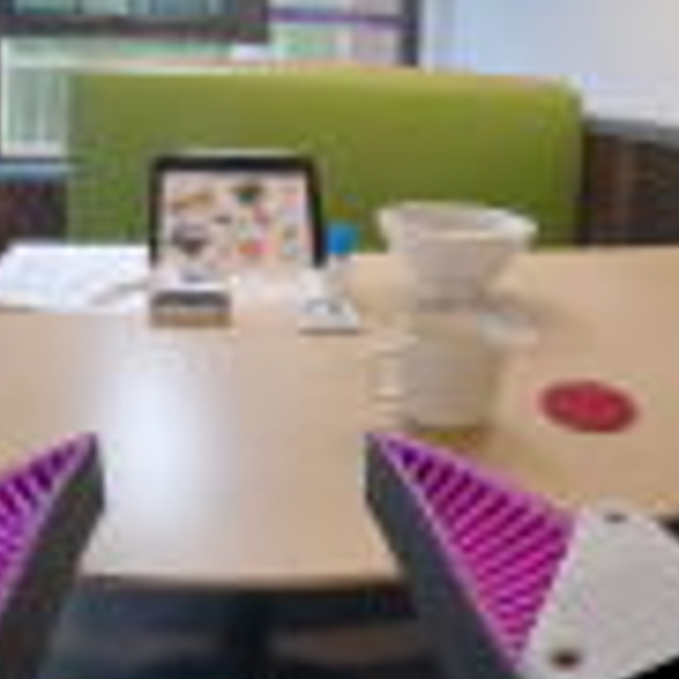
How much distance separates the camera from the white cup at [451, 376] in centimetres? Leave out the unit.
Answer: 49.3
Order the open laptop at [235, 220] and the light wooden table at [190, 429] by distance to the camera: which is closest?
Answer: light wooden table
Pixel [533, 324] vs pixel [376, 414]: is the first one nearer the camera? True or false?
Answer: False.
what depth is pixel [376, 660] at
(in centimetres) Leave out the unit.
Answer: 121.4
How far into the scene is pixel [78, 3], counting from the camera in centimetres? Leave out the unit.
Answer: 275.4
